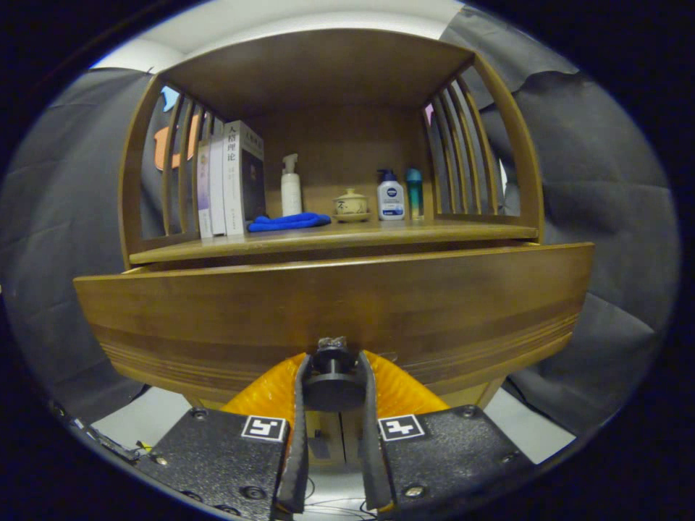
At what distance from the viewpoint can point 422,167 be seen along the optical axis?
22.75 inches

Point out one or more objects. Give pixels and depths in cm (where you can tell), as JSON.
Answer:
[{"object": "white pump bottle", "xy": [290, 186], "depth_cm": 49.7}, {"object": "folded blue cloth", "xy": [287, 221]}, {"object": "small lidded ceramic pot", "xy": [350, 205]}, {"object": "countertop stand upright books", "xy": [230, 181], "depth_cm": 36.9}, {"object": "teal bottle", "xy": [415, 195], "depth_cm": 54.8}, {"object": "dark round knob", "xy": [332, 376]}]

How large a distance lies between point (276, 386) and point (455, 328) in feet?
0.412

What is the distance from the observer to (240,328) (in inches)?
5.45

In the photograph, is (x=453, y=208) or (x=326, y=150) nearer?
(x=453, y=208)

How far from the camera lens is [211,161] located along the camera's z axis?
14.00 inches

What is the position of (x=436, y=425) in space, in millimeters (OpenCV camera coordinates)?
(30, 63, 54)

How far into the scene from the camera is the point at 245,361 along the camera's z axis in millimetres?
143

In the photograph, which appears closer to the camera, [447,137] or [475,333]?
[475,333]

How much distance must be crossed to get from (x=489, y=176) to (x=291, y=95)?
485 millimetres

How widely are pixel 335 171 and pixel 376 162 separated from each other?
0.374 ft

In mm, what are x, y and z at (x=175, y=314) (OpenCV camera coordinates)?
(-125, 45, 132)

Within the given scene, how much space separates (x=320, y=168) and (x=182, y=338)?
1.819ft

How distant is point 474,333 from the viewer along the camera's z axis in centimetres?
15.0

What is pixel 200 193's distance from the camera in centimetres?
36.0

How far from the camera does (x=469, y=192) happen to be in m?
0.412

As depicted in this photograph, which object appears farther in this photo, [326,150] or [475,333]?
[326,150]

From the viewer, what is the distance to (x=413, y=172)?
0.540m
